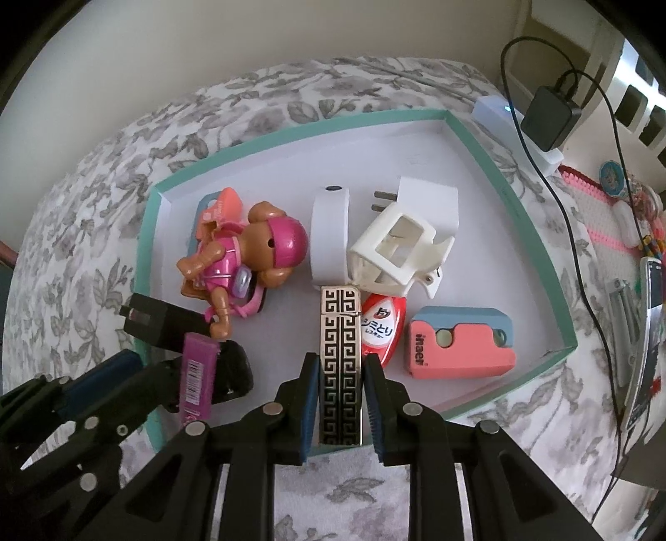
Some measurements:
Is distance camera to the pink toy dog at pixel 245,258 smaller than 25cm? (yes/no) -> Yes.
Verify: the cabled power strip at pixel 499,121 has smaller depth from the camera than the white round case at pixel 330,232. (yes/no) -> No.
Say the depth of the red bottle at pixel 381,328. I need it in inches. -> 5in, roughly.
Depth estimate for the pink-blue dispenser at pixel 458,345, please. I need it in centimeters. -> Its depth is about 13cm.
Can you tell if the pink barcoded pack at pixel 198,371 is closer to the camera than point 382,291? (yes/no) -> Yes.
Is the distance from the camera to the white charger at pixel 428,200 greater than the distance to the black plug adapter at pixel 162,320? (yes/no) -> Yes.
